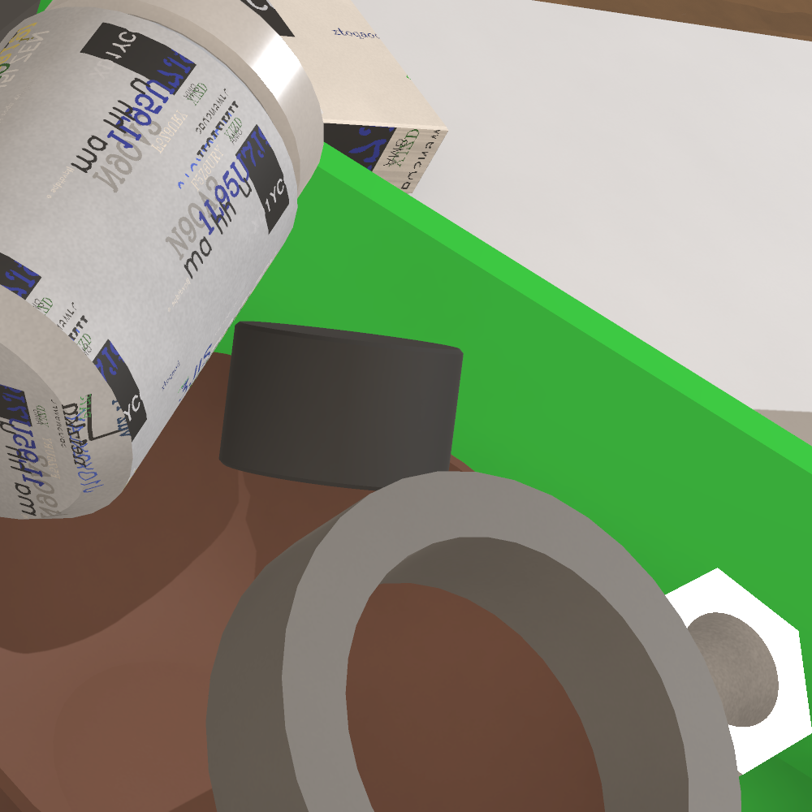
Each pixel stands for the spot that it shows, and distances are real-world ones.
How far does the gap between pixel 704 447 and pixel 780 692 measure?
0.089 meters

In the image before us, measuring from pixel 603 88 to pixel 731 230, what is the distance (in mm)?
71

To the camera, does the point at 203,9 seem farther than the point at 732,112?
No

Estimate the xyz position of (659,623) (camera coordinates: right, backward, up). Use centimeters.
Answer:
(4.8, -50.1, -4.1)

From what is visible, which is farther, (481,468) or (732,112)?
(732,112)

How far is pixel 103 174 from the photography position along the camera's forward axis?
0.474 metres

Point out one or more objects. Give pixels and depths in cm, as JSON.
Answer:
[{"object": "cylinder", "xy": [338, 405], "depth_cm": 54.1}]

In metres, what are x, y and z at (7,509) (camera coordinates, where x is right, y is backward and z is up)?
(-0.074, -0.493, -0.019)

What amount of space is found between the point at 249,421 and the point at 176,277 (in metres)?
0.076

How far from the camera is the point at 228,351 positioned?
64.4cm

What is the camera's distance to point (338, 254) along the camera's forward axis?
2.044 feet

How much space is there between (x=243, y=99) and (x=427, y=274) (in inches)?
5.06

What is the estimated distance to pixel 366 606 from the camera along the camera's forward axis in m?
0.593

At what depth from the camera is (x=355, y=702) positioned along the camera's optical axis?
1.913 ft

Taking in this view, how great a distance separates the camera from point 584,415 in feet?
2.043

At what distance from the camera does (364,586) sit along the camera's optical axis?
0.462 m

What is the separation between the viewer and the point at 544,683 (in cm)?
57.9

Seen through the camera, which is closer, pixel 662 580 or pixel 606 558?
pixel 606 558
